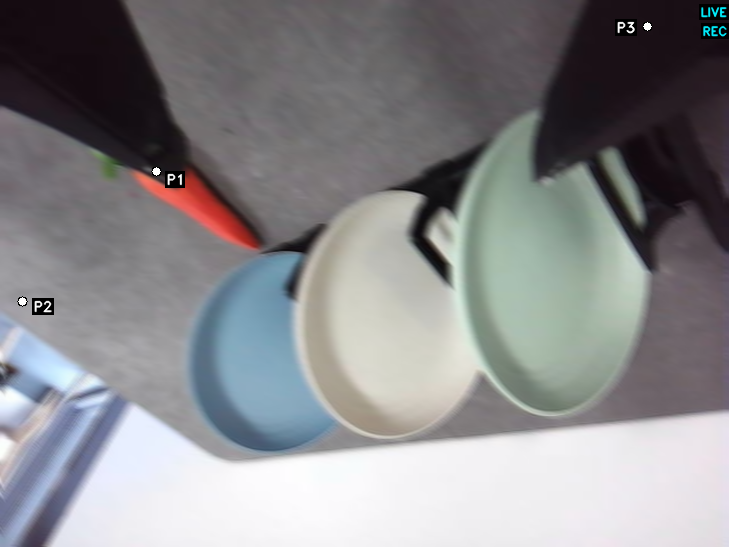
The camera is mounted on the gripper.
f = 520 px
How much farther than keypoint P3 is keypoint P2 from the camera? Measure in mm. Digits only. 694
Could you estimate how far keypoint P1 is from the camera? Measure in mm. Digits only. 120
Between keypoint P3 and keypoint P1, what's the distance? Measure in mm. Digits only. 102
